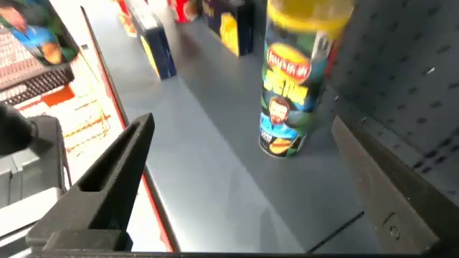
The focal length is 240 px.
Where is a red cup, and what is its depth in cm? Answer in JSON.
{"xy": [185, 15], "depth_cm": 56.0}
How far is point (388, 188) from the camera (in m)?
0.080
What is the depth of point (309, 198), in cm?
30.0
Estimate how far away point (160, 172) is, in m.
0.337
